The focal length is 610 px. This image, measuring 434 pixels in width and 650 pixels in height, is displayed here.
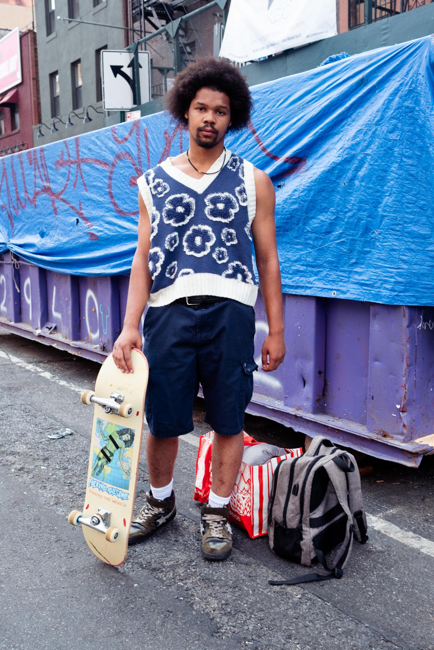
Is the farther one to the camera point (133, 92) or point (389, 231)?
point (133, 92)

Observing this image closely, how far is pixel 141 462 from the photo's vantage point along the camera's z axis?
3943 millimetres

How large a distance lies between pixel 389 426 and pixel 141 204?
172 centimetres

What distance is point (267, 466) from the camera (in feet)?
9.58

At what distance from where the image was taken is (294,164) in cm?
368

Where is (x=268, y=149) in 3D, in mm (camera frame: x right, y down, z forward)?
(323, -1095, 3820)

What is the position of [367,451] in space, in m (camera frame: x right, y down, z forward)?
(0.82, 0.69, 3.34)

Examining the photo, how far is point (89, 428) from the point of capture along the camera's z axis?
4.57m

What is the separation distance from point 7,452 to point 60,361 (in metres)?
3.04

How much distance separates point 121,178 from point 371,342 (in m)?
2.91

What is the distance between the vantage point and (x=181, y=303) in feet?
8.76

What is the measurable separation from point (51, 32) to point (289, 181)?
74.6ft

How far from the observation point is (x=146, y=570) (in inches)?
104

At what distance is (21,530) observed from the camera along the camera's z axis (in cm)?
300

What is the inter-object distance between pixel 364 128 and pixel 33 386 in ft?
13.0

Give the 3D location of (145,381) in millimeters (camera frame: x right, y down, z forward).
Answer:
(-301, 235, 2570)

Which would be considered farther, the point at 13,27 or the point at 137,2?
the point at 13,27

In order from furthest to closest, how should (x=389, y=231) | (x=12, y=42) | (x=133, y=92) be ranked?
1. (x=12, y=42)
2. (x=133, y=92)
3. (x=389, y=231)

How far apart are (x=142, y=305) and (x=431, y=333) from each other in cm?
156

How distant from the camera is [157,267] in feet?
8.73

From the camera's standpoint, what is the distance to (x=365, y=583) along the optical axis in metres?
2.54

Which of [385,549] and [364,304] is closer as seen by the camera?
[385,549]

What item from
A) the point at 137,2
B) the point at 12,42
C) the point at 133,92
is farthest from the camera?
the point at 12,42
